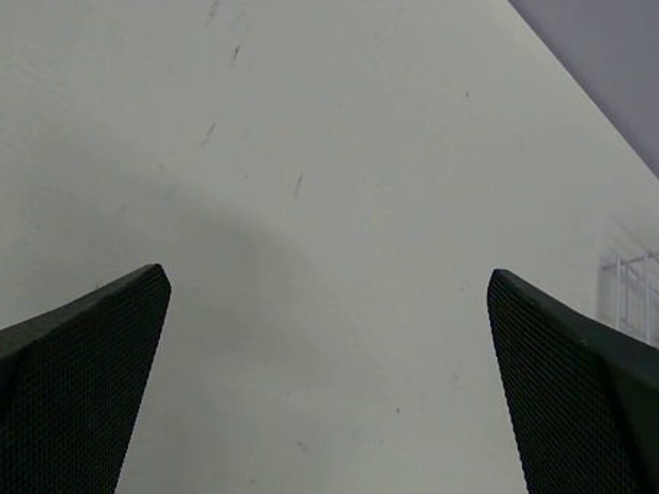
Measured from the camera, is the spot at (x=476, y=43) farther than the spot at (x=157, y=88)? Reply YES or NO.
YES.
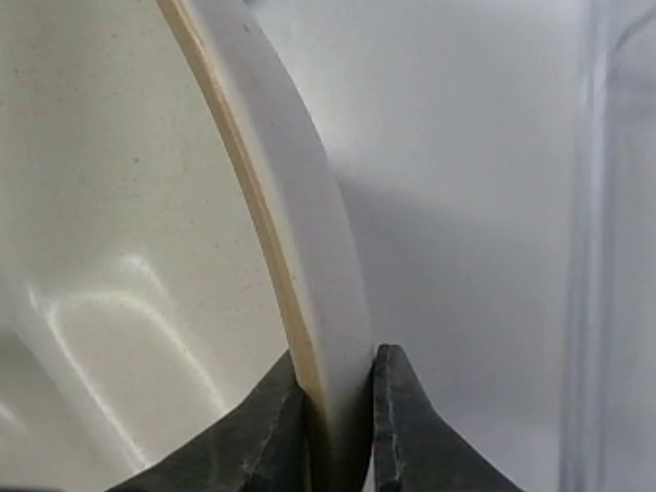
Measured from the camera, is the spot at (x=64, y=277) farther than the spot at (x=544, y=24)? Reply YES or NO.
NO.
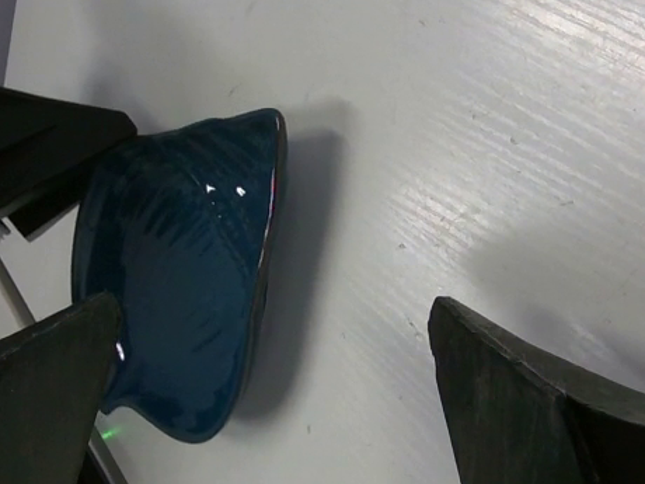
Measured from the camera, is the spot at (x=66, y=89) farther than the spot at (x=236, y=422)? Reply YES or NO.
YES.
